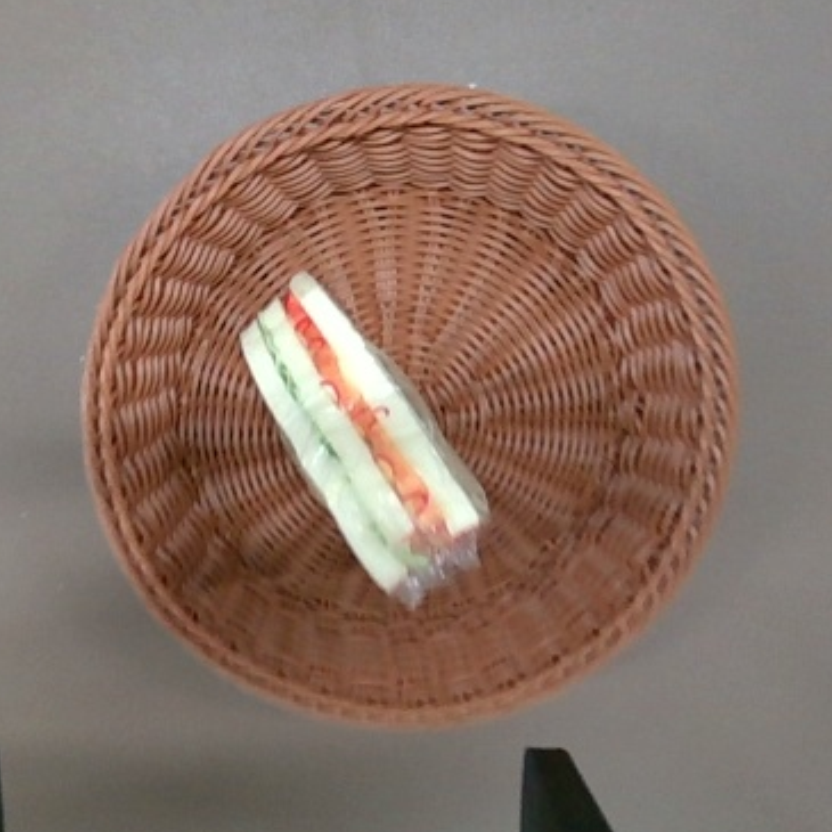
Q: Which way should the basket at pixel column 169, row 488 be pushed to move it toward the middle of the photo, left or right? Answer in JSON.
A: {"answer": "right"}
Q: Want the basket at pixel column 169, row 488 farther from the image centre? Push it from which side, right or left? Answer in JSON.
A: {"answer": "right"}
